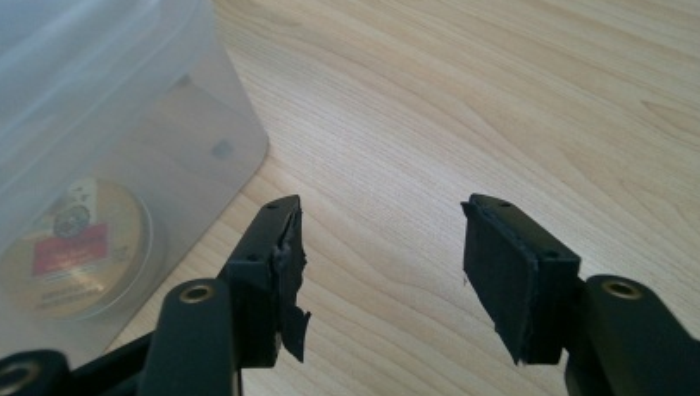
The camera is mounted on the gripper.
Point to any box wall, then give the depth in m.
column 92, row 93, 0.112 m

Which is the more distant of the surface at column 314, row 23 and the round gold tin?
the surface at column 314, row 23

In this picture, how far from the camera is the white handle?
can't see any white handle

